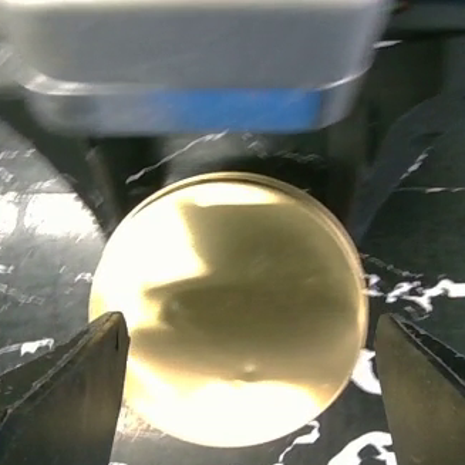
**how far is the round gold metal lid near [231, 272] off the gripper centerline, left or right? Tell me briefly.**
Close to 0.6 centimeters to the left.

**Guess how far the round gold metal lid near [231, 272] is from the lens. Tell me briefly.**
It's roughly 16.0 centimeters from the lens.

